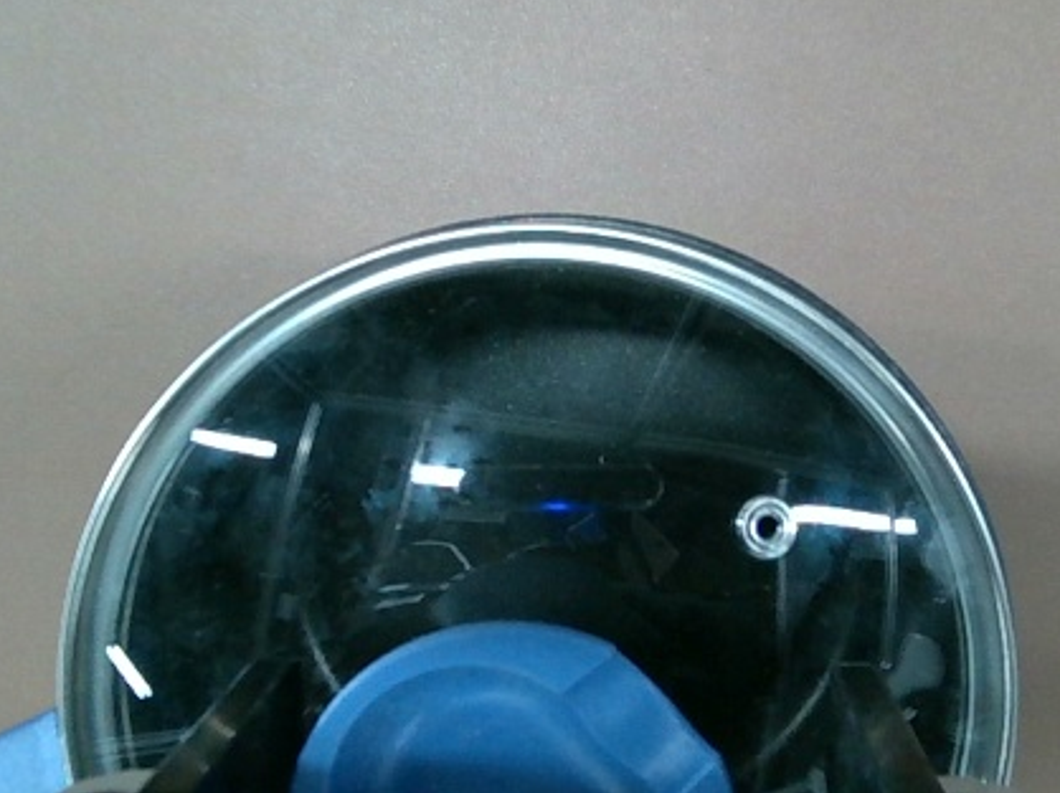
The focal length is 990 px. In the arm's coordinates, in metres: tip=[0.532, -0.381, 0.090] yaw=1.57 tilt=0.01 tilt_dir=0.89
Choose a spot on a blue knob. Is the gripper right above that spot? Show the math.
Blue knob: pixel (500, 771)
Going straight down, the gripper lands at: (567, 691)
Error right in the picture ~ -0.007 m
Error up in the picture ~ 0.004 m
Picture right, in the arm's axes = (cos(yaw), sin(yaw)) = (cos(1.57), sin(1.57)) = (0.001, 1.000)
Picture up, in the arm's axes = (-sin(yaw), cos(yaw)) = (-1.000, 0.001)
Move = error right * picture right + error up * picture up = -0.007 * (0.001, 1.000) + 0.004 * (-1.000, 0.001) = (-0.004, -0.007) m
New position = tip + move = (0.532, -0.381) + (-0.004, -0.007) = (0.528, -0.388) m
Distance to move = sqrt((-0.004)**2 + (-0.007)**2) = 0.008 m
Lined up (within 0.02 m)? 0.008 < 0.02, so yes
